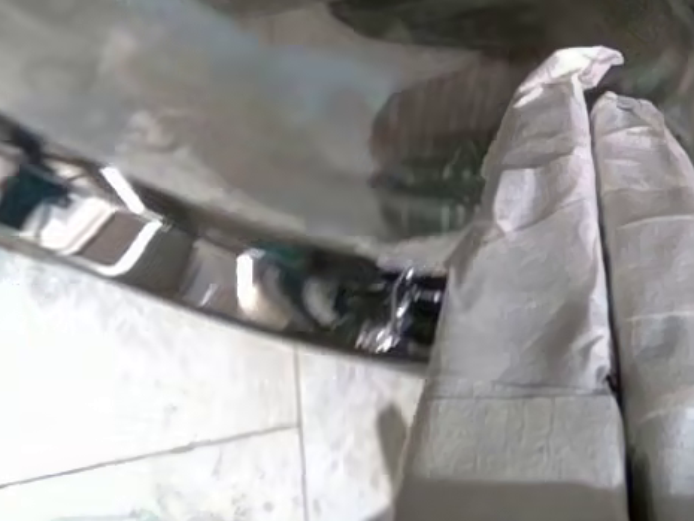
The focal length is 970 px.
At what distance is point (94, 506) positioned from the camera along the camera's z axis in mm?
909

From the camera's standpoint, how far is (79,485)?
2.968ft

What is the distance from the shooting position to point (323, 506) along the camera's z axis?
1.030 meters

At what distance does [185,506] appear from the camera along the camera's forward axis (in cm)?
95.1

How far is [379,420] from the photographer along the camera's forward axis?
108.4cm

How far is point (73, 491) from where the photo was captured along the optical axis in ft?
2.958

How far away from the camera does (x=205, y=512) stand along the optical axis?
0.960 metres

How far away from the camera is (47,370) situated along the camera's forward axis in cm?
89.5

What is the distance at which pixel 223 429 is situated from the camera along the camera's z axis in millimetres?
980
